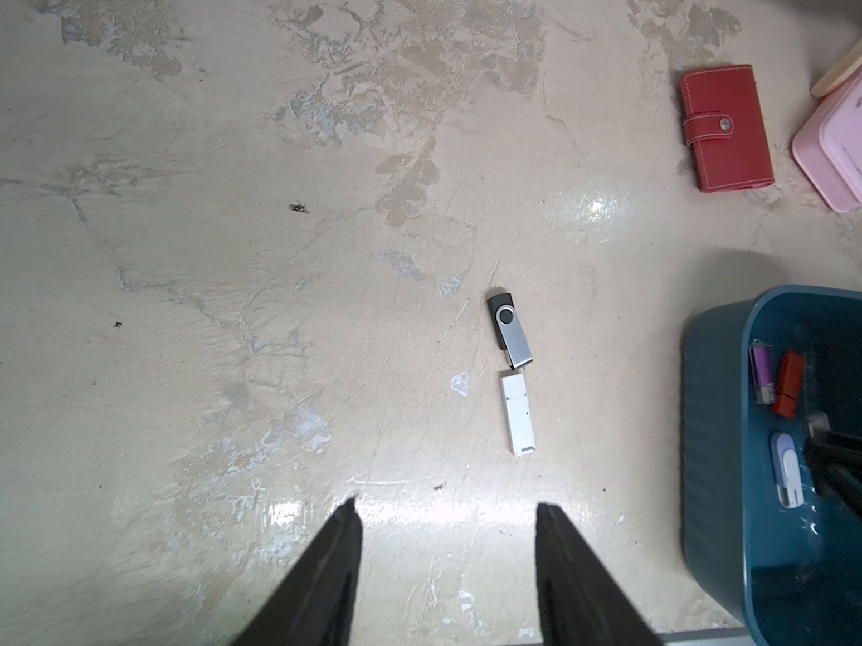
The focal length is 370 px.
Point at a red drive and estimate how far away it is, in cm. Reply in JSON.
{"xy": [789, 380], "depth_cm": 33.6}
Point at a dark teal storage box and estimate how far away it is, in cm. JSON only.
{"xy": [800, 573], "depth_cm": 33.0}
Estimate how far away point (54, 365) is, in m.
0.230
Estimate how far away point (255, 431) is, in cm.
24.9
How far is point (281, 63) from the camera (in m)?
0.275
